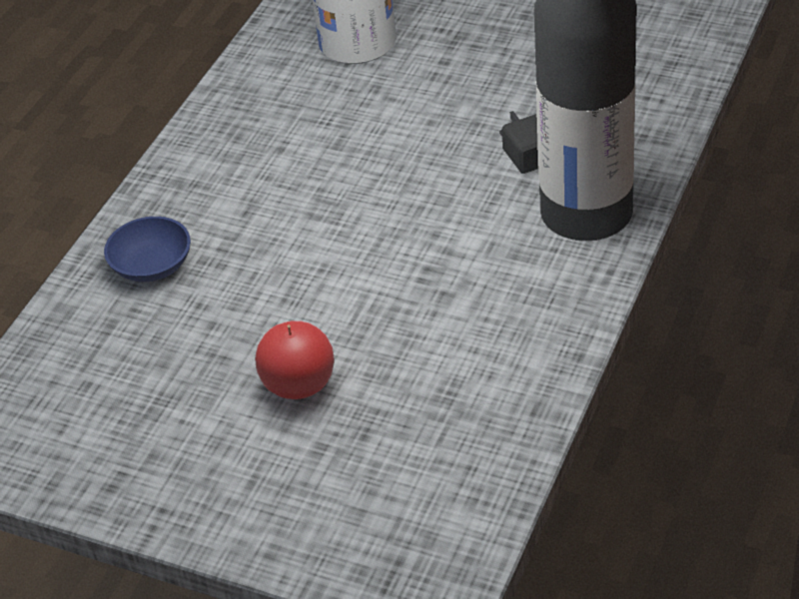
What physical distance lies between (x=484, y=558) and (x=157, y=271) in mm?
436

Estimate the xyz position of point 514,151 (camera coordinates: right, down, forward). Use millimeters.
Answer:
(112, -144, 1680)

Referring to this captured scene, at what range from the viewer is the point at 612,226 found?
1610 mm

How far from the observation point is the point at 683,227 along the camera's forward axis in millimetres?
2555

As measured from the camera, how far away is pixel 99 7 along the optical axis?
307.8 centimetres

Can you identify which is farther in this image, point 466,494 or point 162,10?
point 162,10

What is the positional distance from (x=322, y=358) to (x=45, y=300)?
1.006ft

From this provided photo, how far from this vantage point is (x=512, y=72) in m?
1.806

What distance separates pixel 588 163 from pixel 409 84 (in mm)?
319

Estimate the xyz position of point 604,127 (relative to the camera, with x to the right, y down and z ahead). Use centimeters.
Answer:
(18.0, -15.1, 152.3)

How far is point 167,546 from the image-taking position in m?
1.402

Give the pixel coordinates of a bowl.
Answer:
(148, 249)

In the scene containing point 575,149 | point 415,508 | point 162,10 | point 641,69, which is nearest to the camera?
point 415,508

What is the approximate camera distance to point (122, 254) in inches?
64.66

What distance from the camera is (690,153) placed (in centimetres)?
169.3

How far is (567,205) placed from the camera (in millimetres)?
1591

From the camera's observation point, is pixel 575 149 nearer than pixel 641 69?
Yes

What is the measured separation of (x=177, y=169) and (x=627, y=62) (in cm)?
49.2
